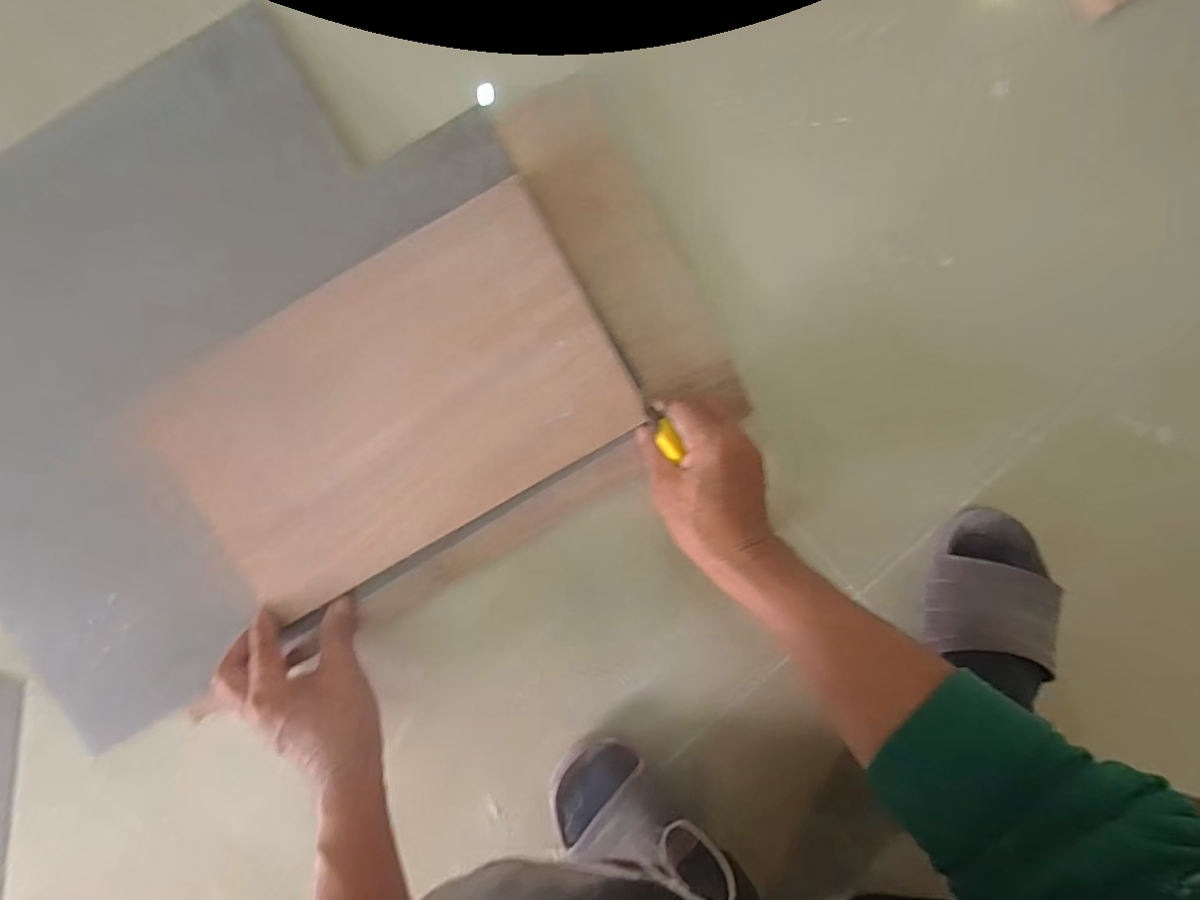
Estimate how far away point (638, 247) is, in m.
0.427
